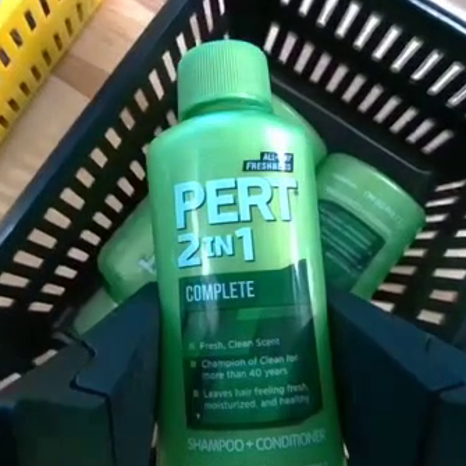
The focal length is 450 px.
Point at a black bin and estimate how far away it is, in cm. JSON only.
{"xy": [420, 99], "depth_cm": 14.7}
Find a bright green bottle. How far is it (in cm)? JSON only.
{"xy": [246, 388], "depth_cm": 8.2}
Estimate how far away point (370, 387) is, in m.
0.07
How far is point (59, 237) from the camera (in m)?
0.13
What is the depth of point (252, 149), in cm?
9.1
